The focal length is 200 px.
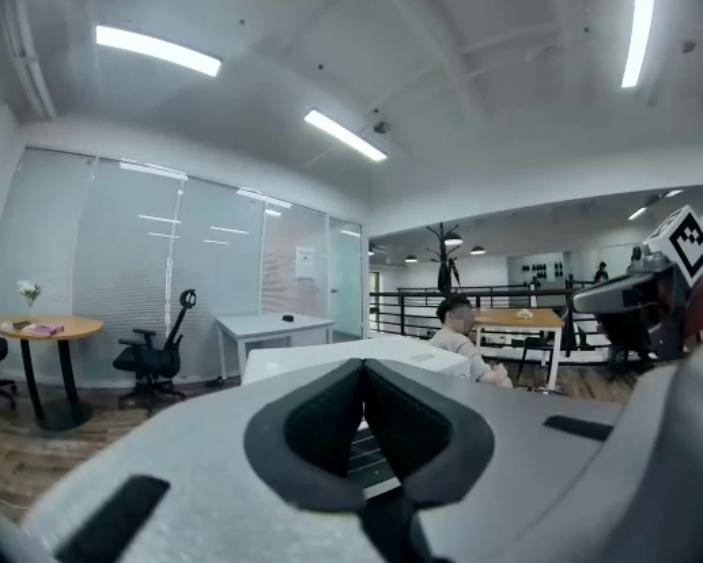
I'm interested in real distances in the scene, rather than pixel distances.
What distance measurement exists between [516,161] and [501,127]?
26.38 inches

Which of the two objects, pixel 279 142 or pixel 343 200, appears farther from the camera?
pixel 343 200

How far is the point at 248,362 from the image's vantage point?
0.38 meters

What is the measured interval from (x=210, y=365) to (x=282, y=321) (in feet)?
3.55

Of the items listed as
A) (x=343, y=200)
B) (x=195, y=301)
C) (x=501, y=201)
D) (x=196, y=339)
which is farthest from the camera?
(x=343, y=200)

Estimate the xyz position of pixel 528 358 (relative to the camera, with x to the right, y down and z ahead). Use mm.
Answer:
(2308, 1083, 2134)

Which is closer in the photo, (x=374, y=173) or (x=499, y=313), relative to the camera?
(x=499, y=313)

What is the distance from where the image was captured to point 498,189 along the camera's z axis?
2365 mm

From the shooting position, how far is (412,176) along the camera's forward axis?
339.5 cm

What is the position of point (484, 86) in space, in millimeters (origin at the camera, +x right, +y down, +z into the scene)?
(1801, -2610, 1722)

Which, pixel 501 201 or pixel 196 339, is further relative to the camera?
pixel 501 201

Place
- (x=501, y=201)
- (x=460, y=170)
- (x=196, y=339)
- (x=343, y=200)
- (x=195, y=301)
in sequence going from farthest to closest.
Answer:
(x=343, y=200)
(x=460, y=170)
(x=501, y=201)
(x=196, y=339)
(x=195, y=301)

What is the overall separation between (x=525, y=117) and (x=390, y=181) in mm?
2645

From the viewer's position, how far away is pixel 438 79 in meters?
1.80

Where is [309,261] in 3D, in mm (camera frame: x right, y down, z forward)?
(-660, -303, 3163)

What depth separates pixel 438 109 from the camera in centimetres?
230.6

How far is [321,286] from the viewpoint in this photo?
3.33 metres

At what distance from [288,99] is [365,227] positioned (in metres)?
2.66

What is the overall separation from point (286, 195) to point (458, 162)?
282.4cm

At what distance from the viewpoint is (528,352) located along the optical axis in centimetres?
225.2

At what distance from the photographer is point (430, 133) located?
285.3 cm

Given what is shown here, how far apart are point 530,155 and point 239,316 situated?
449.3 cm

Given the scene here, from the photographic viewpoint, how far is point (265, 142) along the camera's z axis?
252.4 centimetres
